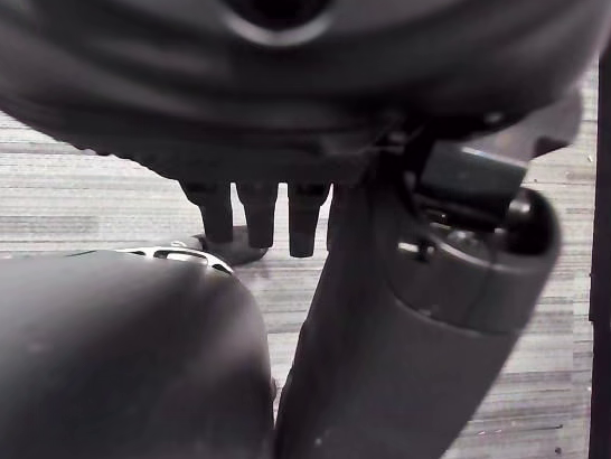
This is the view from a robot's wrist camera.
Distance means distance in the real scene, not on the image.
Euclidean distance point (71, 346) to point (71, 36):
6.0cm.
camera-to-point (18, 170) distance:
60.7cm.
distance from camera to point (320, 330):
7.5cm.
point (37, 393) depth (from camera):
5.8cm.
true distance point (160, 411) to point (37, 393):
2.2cm.
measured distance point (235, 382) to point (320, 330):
2.6cm.
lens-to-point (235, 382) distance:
8.1cm.
